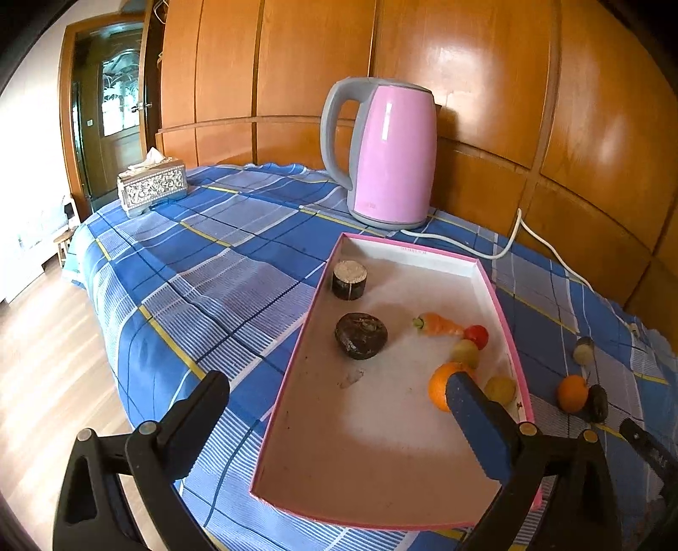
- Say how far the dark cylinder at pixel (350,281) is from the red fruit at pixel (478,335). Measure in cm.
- Approx. 13.5cm
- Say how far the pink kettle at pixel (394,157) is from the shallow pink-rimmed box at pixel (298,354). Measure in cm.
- Approx. 31.1cm
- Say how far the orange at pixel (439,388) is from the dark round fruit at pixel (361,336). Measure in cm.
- Approx. 7.3cm
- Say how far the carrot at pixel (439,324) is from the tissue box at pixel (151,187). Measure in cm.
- Approx. 61.3cm
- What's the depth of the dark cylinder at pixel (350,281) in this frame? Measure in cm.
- Approx. 25.5cm
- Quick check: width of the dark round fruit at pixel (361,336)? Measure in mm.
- Approx. 42mm
